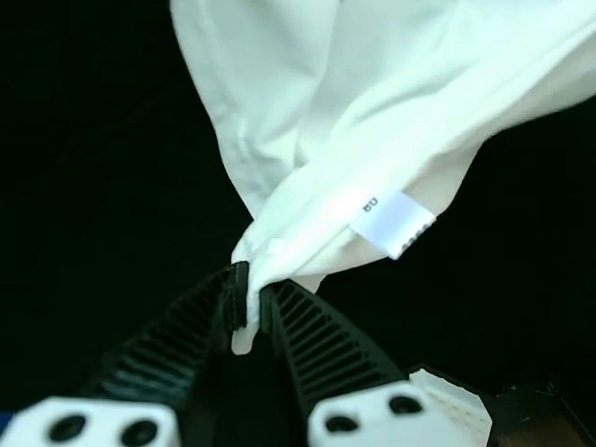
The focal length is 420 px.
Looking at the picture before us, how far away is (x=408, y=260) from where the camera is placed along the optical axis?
22.5 cm

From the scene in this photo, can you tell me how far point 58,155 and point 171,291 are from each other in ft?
0.301

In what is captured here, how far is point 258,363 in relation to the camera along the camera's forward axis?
25.1 cm

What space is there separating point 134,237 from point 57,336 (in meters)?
0.082

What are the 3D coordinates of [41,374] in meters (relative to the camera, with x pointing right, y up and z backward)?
(-0.150, -0.096, -0.259)

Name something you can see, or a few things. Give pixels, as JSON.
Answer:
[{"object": "small label", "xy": [396, 223]}]

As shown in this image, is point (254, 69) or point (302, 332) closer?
point (302, 332)

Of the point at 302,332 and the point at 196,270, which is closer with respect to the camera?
the point at 302,332

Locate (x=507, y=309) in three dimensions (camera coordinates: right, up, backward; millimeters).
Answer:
(120, -50, -233)

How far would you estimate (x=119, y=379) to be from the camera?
8.4 centimetres

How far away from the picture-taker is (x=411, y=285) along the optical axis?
0.754ft

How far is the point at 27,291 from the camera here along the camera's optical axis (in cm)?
24.3

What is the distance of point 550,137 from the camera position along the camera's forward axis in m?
0.200

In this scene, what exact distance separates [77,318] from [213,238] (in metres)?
0.095

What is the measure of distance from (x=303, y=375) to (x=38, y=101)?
0.194 meters

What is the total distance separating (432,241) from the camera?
0.220m

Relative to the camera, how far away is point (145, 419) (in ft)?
0.234
